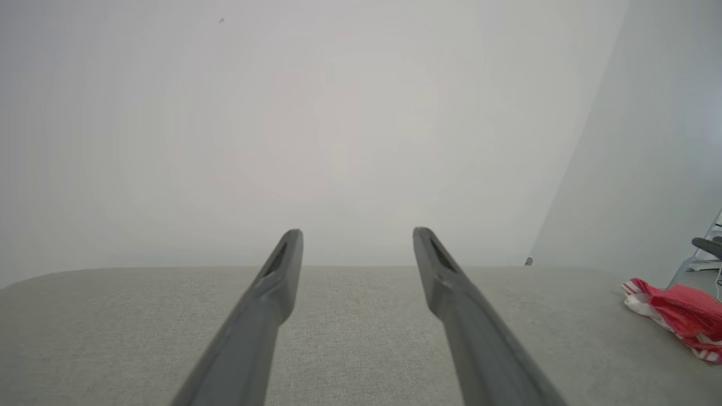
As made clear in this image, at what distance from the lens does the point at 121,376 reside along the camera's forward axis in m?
0.224

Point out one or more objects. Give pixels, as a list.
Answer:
- garment (682, 313)

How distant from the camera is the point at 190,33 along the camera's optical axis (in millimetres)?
367

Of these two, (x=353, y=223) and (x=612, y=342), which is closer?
(x=612, y=342)

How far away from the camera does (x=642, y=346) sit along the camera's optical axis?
317 millimetres

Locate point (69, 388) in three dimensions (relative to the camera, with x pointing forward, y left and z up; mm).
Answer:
(207, 243, -161)

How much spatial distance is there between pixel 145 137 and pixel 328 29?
323mm

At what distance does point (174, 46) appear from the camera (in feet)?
1.216

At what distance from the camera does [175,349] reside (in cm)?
25.4

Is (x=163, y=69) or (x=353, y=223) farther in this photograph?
(x=353, y=223)

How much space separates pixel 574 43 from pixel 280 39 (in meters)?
0.516

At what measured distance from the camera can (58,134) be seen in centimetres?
38.4

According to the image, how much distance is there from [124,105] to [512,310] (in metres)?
0.610

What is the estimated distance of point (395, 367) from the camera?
25.7cm

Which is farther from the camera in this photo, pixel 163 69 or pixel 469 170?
pixel 469 170

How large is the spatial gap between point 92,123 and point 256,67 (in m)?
0.257

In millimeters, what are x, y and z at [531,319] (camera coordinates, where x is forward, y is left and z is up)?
(338, -210, -156)

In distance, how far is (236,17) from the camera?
368 millimetres
